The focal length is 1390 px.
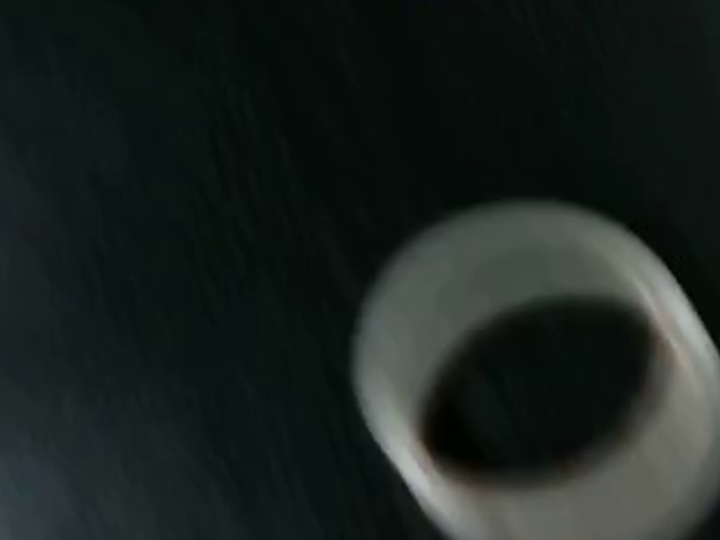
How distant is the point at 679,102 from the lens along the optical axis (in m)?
0.409

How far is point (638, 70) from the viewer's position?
409 millimetres

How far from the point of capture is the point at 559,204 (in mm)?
408

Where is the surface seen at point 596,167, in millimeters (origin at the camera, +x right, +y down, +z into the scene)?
(69, -30, 408)

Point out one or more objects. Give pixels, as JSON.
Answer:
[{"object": "pale ring", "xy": [545, 386]}]

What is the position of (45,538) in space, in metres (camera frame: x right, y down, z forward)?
(-0.091, 0.078, 0.408)

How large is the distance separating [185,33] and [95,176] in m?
0.050

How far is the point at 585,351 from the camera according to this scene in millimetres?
407

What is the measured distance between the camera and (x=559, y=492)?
407 millimetres

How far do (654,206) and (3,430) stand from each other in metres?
0.200

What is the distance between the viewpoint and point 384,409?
0.406 meters

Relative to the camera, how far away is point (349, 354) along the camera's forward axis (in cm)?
40.7

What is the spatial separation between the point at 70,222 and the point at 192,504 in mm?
89

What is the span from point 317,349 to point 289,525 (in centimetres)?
5.1

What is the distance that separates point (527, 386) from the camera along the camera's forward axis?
40.7 cm
